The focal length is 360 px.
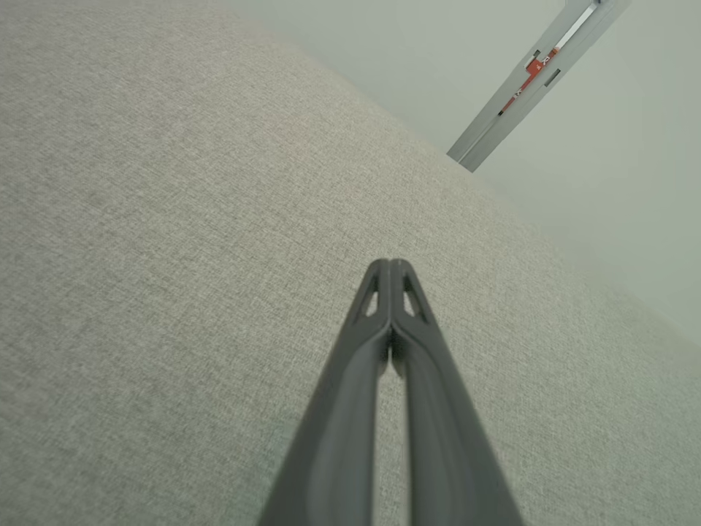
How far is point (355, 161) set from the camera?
0.29 meters

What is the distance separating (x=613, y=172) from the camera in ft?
2.23

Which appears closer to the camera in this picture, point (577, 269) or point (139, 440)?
point (139, 440)

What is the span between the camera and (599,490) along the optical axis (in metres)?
0.21

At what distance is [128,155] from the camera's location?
196mm

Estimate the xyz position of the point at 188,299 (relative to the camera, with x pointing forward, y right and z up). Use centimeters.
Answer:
(16.6, -7.3, -1.6)

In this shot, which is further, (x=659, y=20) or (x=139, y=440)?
(x=659, y=20)

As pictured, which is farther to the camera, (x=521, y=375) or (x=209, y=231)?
(x=521, y=375)

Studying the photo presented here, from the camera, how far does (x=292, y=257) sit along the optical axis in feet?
0.67

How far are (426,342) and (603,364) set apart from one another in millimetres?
303

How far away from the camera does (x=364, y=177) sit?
28.5 centimetres

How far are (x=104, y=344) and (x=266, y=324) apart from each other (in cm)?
6.4

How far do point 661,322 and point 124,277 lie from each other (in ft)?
2.00

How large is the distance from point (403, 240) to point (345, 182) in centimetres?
6.3

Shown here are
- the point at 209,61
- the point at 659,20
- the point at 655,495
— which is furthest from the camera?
the point at 659,20

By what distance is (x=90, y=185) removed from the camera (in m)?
0.18

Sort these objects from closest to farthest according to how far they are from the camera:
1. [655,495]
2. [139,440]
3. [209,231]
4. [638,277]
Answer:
[139,440] → [209,231] → [655,495] → [638,277]

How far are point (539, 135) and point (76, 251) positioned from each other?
0.77m

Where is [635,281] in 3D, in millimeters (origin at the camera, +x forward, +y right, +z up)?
(823, 719, -48)

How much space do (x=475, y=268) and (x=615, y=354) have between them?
167 mm

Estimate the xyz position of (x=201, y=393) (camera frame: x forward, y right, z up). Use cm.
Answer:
(14.9, -6.0, -5.3)

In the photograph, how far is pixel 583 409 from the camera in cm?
24.1

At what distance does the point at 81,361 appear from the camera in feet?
0.45
